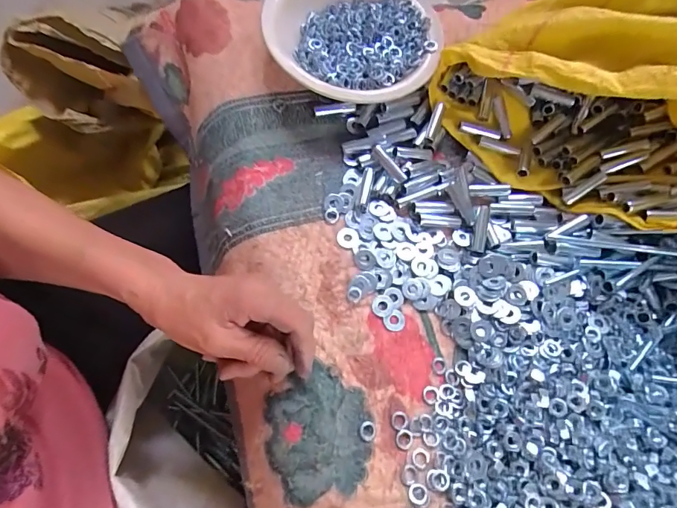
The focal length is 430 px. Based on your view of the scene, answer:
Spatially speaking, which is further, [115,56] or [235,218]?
[115,56]

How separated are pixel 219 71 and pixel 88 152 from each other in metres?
0.437

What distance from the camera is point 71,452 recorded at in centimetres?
34.0

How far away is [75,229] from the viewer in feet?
1.103

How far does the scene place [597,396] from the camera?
326 millimetres

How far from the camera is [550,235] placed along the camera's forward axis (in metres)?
0.373

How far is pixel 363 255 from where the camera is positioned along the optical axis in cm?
37.8

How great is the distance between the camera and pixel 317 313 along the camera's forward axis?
0.357m

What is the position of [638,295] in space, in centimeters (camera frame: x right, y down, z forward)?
(26.9, 3.7, 36.8)

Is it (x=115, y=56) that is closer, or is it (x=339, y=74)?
(x=339, y=74)

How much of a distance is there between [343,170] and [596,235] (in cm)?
23.5

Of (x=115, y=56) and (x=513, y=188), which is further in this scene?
(x=115, y=56)

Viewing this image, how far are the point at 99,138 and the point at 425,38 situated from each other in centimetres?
56.1

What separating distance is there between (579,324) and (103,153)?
733 mm

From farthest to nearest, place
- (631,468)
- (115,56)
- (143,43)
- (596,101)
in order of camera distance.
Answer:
(115,56)
(143,43)
(596,101)
(631,468)

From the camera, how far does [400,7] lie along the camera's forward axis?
40.8cm

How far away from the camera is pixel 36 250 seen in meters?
0.326

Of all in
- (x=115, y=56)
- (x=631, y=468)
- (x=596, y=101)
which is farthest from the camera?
(x=115, y=56)

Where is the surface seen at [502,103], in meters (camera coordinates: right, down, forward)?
(0.164, -0.150, 0.411)

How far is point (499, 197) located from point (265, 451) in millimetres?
302

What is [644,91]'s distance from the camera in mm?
316

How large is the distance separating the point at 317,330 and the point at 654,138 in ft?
1.175

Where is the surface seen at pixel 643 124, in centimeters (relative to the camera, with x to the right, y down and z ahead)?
(28.8, -12.2, 38.0)
